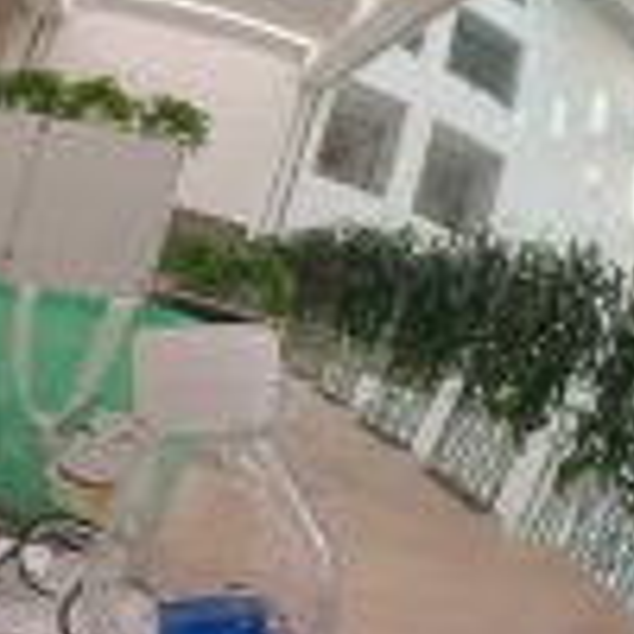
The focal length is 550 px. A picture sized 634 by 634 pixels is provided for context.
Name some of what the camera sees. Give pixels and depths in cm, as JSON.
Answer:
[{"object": "green-and-white planter box", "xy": [47, 231], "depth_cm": 261.1}, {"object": "wooden table", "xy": [459, 611], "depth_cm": 67.9}]

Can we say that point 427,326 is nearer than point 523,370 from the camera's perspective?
No

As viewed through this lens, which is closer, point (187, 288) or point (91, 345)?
point (91, 345)

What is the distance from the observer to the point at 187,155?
2.825 meters

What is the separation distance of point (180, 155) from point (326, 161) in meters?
4.349

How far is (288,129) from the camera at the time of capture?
7.250 metres

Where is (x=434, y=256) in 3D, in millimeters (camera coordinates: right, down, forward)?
(787, -428, 3664)

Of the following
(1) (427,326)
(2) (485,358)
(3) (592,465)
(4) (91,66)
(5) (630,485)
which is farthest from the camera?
(4) (91,66)

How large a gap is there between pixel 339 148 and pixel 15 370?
6.733 metres

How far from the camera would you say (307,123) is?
23.474ft

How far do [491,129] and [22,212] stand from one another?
4841mm

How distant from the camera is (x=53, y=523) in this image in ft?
1.612

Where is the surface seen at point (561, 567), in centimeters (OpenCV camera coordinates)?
(57.9, 51.7, 107.6)

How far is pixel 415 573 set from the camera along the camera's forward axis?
2.501 ft

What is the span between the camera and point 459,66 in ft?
19.443

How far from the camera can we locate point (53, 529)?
48.4 centimetres

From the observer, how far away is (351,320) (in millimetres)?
4495

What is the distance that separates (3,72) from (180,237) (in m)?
1.425
